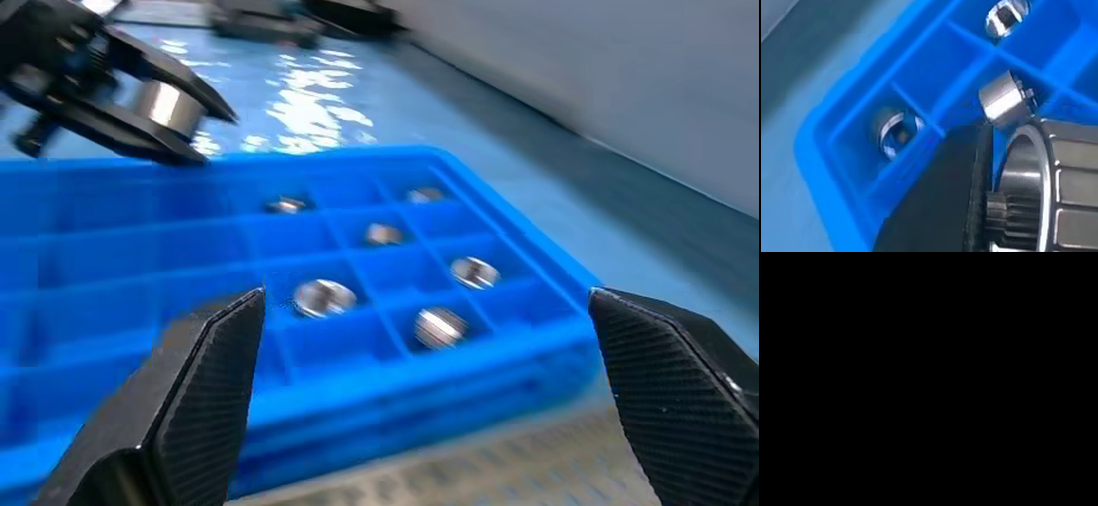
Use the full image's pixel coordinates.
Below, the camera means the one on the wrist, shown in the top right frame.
farther item, point (926, 32) vs point (986, 245):
Point (926, 32).
the sixth roller seen at (1082, 228) or point (982, 99) nearer camera:
The sixth roller seen at (1082, 228).
point (1024, 145) depth value:
8.6 cm.
point (953, 153) depth value:
7.8 cm.
camera proximity point (795, 75) vs point (1095, 114):
Point (1095, 114).
point (926, 32) to the sixth roller seen at (1082, 228) straight line:
22.9 cm.
